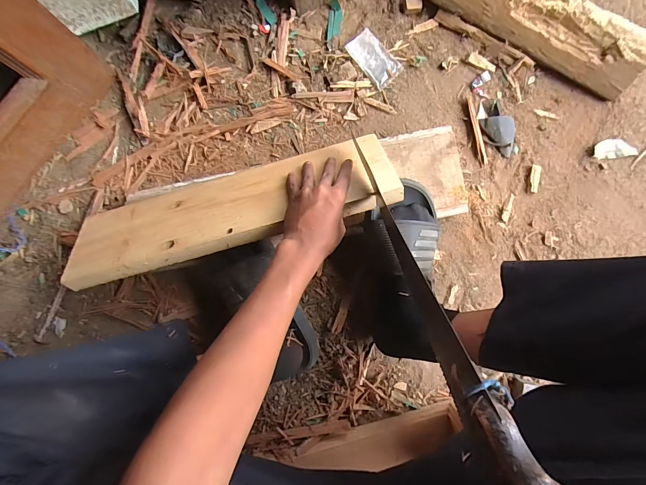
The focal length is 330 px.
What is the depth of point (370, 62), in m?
0.59
